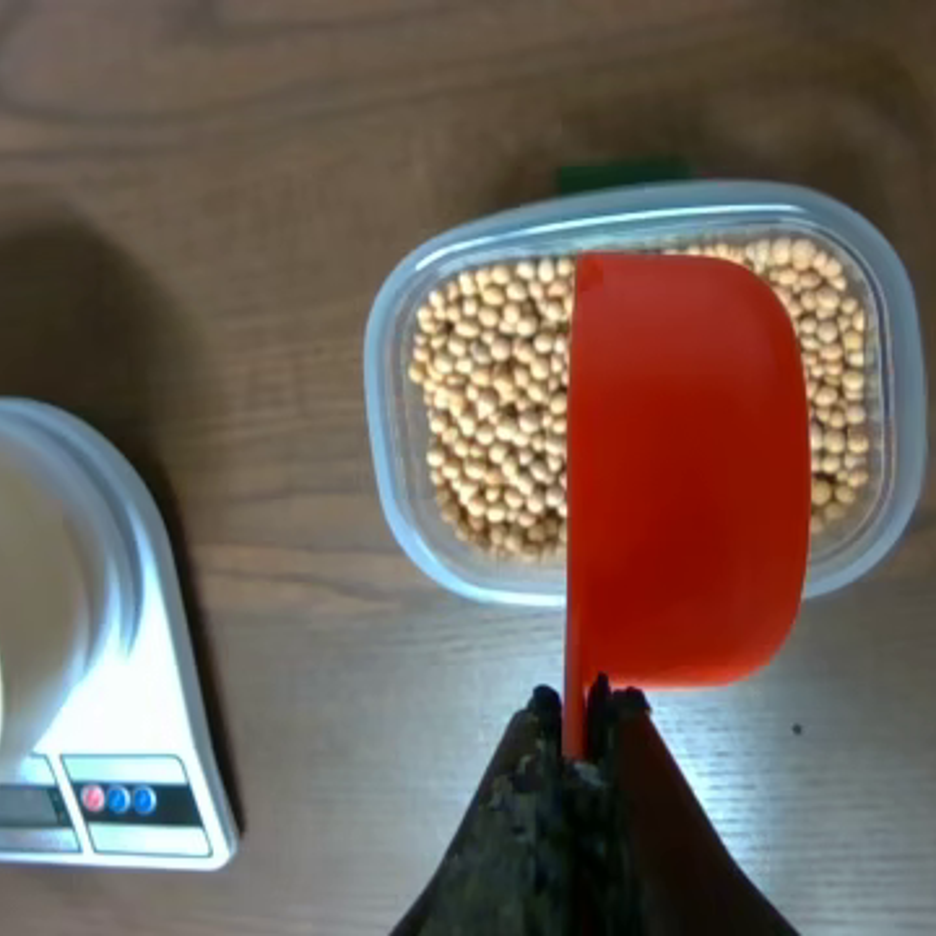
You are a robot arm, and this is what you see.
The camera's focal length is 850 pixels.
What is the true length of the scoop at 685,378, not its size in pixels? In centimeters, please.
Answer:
I make the scoop at 685,378 about 5.3 cm.
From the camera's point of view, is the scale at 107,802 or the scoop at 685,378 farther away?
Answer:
The scale.
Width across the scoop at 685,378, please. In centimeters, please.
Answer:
Close to 2.9 cm.
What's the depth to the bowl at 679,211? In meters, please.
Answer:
The depth is 0.231 m.
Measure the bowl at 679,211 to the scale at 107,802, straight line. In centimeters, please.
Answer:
Straight line: 36.0 cm.
